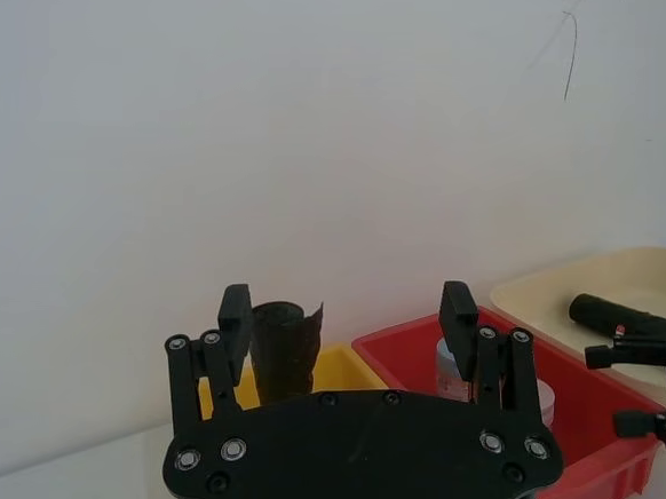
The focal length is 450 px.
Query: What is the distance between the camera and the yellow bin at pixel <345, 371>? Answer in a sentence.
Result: From the lens, the yellow bin at pixel <345, 371> is about 471 millimetres away.
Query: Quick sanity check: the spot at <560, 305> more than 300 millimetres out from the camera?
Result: Yes
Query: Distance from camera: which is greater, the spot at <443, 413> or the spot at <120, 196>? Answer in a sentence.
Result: Depth comparison of the spot at <443, 413> and the spot at <120, 196>: the farther is the spot at <120, 196>.
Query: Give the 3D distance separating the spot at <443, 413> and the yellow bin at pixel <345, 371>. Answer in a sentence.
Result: The actual distance between the spot at <443, 413> and the yellow bin at pixel <345, 371> is close to 374 millimetres.
